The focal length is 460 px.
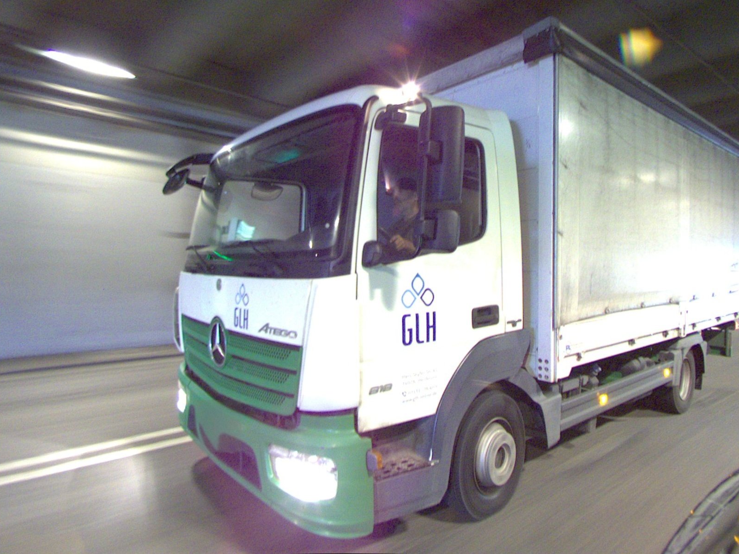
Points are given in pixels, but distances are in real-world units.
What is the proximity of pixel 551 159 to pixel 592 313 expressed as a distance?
3.62 ft

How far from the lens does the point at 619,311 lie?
12.1ft

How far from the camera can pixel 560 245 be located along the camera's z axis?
10.5 ft

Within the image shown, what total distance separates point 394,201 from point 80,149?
7.67 metres

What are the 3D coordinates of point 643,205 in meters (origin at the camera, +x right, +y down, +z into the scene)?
(2.30, -0.58, 3.95)

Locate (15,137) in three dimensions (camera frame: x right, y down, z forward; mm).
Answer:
(-5692, -2156, 7117)

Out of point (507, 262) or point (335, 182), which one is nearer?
point (507, 262)

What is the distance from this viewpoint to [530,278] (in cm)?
308

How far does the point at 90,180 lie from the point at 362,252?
24.5 ft

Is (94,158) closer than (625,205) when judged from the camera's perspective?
No

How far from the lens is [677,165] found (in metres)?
4.39

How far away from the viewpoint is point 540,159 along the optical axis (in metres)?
3.33

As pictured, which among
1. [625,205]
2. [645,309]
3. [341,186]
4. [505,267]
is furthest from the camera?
[341,186]

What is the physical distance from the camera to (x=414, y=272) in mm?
2388

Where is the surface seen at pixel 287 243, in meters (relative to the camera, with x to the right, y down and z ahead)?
(-0.58, -0.23, 3.24)

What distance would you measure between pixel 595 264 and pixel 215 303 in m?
2.93

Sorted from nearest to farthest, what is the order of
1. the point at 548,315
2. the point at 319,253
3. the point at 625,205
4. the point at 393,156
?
the point at 393,156 < the point at 319,253 < the point at 548,315 < the point at 625,205

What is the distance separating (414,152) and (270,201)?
6.50ft

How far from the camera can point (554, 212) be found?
127 inches

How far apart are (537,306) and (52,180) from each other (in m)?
7.88

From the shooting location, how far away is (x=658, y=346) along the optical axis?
5078 mm

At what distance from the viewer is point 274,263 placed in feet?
9.64

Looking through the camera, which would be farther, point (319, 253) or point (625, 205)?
point (625, 205)
